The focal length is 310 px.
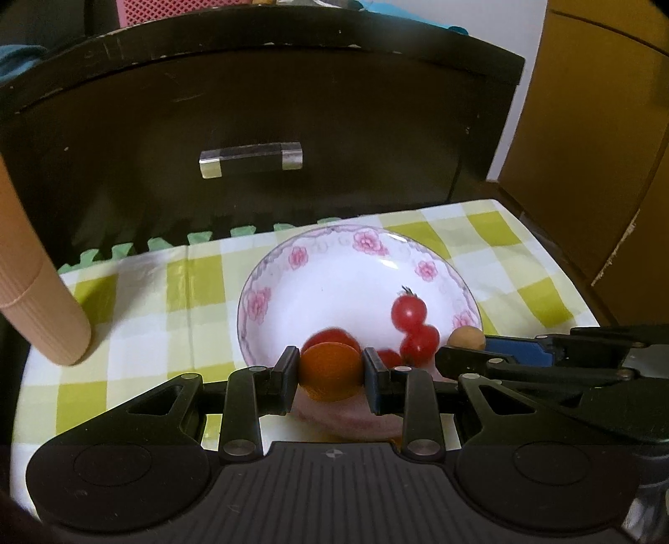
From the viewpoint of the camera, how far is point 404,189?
32.1 cm

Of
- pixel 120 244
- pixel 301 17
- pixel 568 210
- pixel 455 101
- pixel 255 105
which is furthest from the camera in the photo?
pixel 568 210

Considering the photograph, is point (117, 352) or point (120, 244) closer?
point (117, 352)

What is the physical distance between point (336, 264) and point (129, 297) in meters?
0.190

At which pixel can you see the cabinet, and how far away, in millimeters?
[251, 126], 232 millimeters

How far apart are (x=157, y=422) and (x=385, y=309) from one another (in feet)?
0.676

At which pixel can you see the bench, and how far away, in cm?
[523, 251], 31.1 cm

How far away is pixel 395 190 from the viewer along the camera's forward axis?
319 mm

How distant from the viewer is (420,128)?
0.268 metres

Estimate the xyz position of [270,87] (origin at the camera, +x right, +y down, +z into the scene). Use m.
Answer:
(-0.050, -0.155, 0.211)

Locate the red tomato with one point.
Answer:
(333, 337)

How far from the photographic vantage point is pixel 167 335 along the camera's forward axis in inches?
8.72

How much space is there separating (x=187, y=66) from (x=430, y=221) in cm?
28.3

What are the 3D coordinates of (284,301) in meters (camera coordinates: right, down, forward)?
(-0.037, 0.015, 0.241)

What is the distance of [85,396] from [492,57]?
460 millimetres

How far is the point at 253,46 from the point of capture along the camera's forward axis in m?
0.180

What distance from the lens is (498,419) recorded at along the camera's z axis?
2.51 inches

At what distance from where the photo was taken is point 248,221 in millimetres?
303

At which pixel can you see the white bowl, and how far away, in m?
[360,276], 0.267 m

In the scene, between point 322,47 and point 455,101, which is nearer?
point 322,47

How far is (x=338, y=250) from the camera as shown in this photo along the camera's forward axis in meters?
0.271
